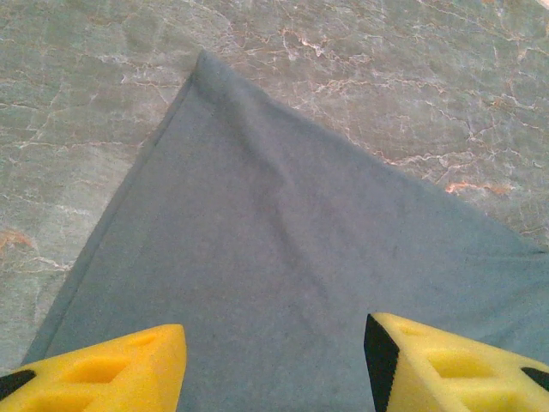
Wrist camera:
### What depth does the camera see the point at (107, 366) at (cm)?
7.1 cm.

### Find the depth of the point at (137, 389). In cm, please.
6.4 cm.

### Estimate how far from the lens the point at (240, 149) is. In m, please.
0.234 m.

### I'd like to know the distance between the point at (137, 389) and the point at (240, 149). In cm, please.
18.6 cm.

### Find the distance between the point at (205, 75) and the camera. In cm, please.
23.5 cm.

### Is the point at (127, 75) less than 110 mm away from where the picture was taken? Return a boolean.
False

